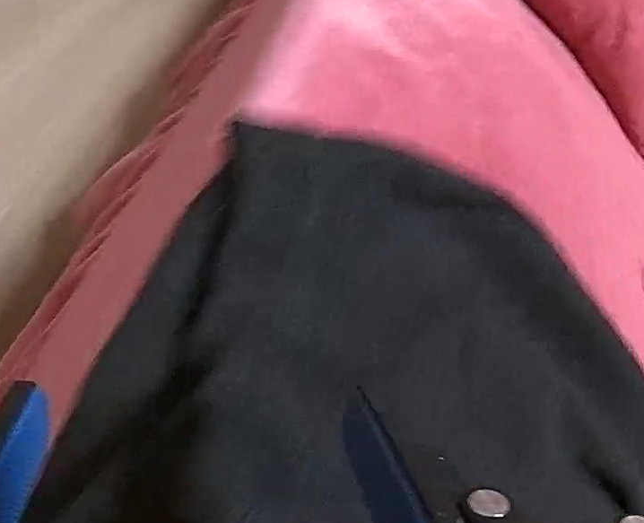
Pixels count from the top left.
Question: Estimate depth: the pink bed at (424, 65). Report lengths in centimetres. Answer in a sentence.
Answer: The pink bed at (424, 65) has a depth from the camera of 45.5 centimetres.

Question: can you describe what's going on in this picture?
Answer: a piece of black fabric, maybe a garment, is spread over a soft pink surface with a corded edge. a pale beige surface shows in the top left corner. parts of a gripper with blue and dark pieces poke in along the bottom.

Question: For this image, is point (132, 51) less than 40 centimetres away from the camera?
Answer: No

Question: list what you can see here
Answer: black cloth, pink cushioned surface, beige surface, gripper parts

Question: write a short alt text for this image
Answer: black cloth lying on pink upholstery, seen from a gripper's camera.

